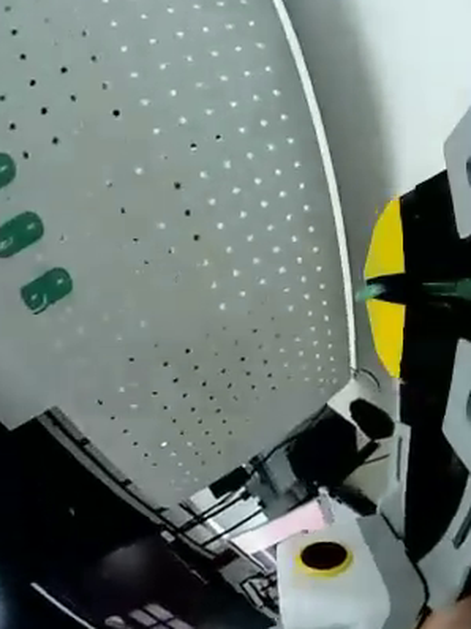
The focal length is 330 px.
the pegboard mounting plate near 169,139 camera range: 24.4 cm
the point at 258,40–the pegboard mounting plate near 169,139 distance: 14.1 cm
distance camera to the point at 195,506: 483.6 cm
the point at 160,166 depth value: 25.0 cm
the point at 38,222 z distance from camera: 21.7 cm
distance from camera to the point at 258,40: 23.9 cm
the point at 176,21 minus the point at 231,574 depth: -342.5 cm
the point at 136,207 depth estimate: 25.4 cm
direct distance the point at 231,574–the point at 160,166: 504.3 cm
